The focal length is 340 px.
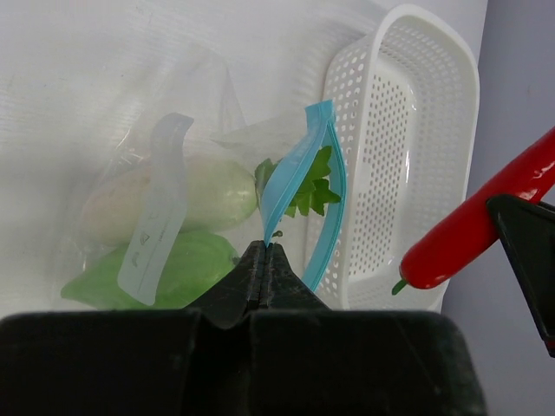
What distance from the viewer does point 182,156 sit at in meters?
0.29

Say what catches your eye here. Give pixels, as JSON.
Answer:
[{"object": "flat green pod", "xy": [187, 264]}, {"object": "white radish", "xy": [191, 192]}]

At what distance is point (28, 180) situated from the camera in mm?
233

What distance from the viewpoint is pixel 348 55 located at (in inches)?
13.75

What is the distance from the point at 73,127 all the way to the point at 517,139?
2.235 ft

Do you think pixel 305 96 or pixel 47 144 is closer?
pixel 47 144

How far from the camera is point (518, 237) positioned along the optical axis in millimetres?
192

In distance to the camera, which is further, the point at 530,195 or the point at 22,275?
the point at 22,275

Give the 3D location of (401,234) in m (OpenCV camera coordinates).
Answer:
(0.185, 0.033, 0.517)

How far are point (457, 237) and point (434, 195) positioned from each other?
300mm

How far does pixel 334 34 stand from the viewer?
0.39m

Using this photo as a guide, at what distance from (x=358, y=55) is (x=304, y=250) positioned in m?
0.22

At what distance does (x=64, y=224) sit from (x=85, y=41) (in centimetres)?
13.5

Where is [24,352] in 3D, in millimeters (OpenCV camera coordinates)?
(-24, 13, 32)

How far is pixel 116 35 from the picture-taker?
253 millimetres

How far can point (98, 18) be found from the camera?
0.24m

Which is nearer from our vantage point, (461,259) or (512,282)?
(461,259)

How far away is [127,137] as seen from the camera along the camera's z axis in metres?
0.27
